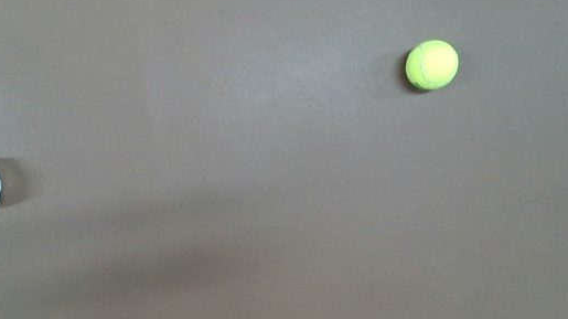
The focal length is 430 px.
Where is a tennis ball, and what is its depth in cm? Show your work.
Location: (431, 62)
Endpoints: (432, 40), (432, 89)
Span in pixels = 89 - 40 = 49 px
Physical span ≈ 6.6 cm
Distance from the camera = focal length · physical span / span in pixels = 430 · 6.6 / 49 = 57.9 cm
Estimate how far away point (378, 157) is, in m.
0.643
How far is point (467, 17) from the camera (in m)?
0.611
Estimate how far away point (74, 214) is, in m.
0.662
